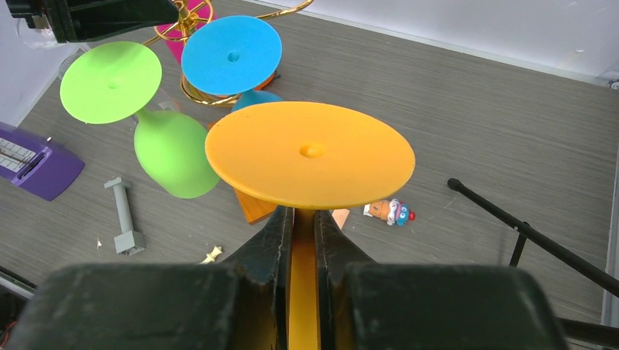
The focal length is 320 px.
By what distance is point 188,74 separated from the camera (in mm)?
228

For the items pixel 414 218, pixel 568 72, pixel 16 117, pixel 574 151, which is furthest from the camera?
pixel 16 117

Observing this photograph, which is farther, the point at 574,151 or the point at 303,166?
the point at 574,151

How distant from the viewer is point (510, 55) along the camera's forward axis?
0.623 metres

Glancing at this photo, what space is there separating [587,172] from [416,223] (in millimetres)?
305

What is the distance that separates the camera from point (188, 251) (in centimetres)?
53.5

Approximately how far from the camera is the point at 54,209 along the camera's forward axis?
0.585 meters

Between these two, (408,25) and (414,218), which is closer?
(414,218)

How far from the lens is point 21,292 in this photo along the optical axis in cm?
52.6

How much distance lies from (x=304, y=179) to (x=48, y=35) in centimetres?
30.0

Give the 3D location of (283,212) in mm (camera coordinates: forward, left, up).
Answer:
(126, 11, -15)

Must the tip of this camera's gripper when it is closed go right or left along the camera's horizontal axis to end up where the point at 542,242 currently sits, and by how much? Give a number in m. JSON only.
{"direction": "right", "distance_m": 0.261}

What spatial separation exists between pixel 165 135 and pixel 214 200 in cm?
27.6

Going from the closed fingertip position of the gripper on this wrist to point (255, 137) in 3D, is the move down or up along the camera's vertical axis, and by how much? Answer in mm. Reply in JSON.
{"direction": "up", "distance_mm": 31}

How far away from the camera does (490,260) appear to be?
49.0 cm

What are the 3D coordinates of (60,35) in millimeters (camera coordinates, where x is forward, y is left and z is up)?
(202, 162, 91)

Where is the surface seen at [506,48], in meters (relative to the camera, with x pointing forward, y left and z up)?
(0.617, -0.386, 0.252)

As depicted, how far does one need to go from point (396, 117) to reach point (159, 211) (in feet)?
1.537

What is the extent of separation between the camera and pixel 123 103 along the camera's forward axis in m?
0.230

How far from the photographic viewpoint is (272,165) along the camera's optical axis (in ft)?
0.348

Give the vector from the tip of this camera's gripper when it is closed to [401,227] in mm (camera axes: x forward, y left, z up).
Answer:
(370, -151, -69)

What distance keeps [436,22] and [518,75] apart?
18.8 cm

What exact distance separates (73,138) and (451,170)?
739 mm

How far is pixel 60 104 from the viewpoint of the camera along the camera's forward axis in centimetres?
67.2

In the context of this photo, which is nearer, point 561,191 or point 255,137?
point 255,137

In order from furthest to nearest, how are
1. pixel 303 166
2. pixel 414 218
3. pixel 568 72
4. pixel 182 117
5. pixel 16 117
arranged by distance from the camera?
1. pixel 16 117
2. pixel 568 72
3. pixel 414 218
4. pixel 182 117
5. pixel 303 166

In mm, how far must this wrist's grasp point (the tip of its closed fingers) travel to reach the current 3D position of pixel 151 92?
162
